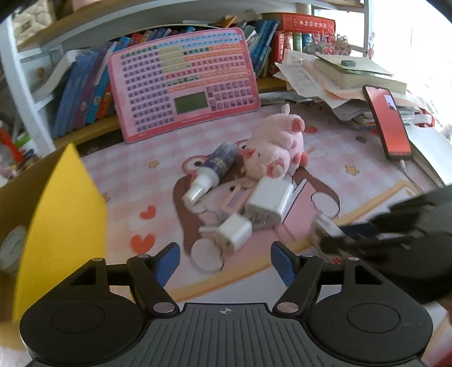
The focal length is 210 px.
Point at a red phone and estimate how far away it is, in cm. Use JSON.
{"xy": [386, 115], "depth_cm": 29.6}
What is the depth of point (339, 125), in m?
0.395
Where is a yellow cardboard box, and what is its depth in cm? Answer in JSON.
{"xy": [55, 199], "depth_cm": 15.0}
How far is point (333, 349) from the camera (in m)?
0.038
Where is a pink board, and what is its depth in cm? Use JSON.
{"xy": [175, 82], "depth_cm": 39.2}
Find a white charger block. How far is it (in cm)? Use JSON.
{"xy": [267, 204], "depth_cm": 22.6}
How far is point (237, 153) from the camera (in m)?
0.310
